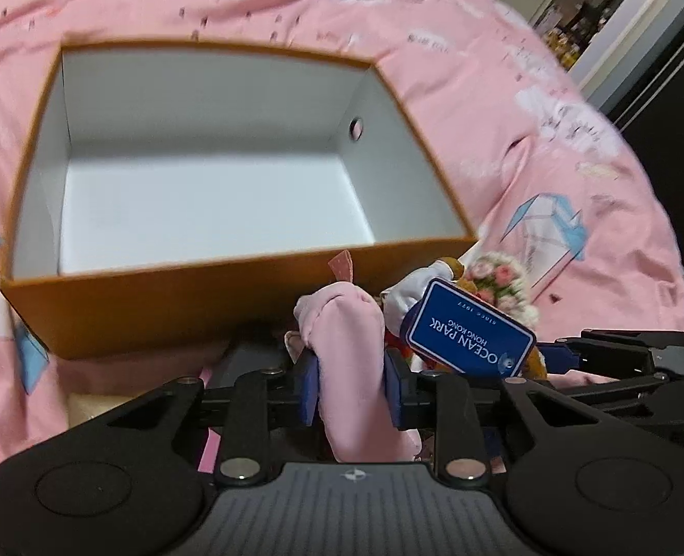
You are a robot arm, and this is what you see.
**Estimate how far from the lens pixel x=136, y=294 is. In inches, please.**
6.6

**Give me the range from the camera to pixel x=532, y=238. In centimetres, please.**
35.3

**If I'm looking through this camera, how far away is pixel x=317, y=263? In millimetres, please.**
204

